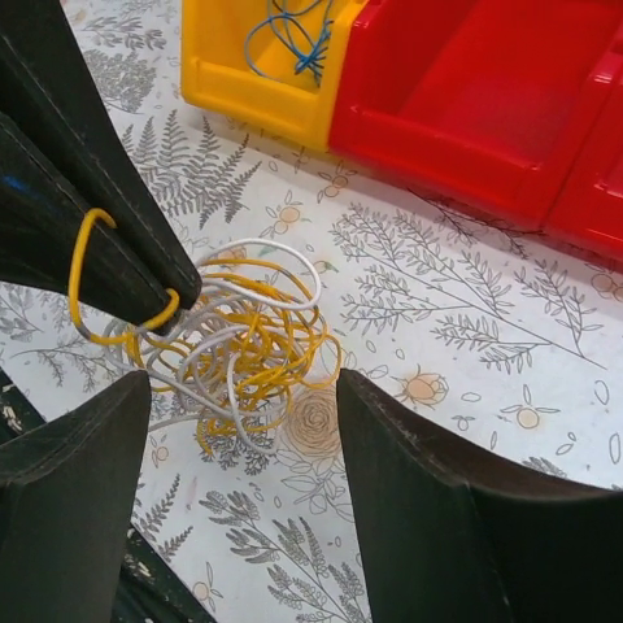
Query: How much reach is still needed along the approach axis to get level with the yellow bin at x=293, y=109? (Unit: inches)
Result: 8.0 inches
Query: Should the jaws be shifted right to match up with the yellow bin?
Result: yes
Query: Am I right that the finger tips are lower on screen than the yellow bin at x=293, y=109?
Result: yes
